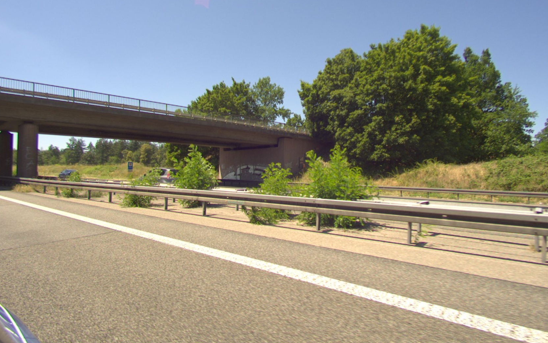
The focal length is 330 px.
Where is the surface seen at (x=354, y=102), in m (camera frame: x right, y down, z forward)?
(8.35, -7.01, 33.84)

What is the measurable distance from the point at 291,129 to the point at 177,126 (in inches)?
578

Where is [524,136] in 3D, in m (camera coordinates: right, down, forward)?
(30.90, -4.17, 40.24)

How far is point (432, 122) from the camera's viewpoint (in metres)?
34.3

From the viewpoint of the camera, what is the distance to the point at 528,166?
78.9 ft

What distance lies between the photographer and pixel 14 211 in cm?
1115

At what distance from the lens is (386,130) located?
34.9m

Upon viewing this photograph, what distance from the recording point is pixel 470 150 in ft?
111

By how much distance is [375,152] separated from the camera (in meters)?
30.9

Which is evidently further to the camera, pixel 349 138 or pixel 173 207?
pixel 349 138

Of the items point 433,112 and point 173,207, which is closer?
point 173,207

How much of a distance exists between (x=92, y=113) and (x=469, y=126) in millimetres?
36683

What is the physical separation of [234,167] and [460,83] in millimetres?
29038

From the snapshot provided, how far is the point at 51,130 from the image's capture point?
31.0m

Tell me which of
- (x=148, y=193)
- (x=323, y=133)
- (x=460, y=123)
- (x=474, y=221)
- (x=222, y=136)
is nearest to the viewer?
(x=474, y=221)

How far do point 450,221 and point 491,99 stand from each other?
42.7 metres

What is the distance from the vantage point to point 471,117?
3207cm

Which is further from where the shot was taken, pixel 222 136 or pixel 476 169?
pixel 222 136

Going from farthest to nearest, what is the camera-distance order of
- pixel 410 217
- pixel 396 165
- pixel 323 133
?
pixel 323 133 → pixel 396 165 → pixel 410 217

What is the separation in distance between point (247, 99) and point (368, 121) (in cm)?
2816

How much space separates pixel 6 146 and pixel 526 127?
55.9 meters

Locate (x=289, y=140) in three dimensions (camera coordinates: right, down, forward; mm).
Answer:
(1963, -3857, 41519)

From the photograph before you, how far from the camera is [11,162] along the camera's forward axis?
29.3 meters
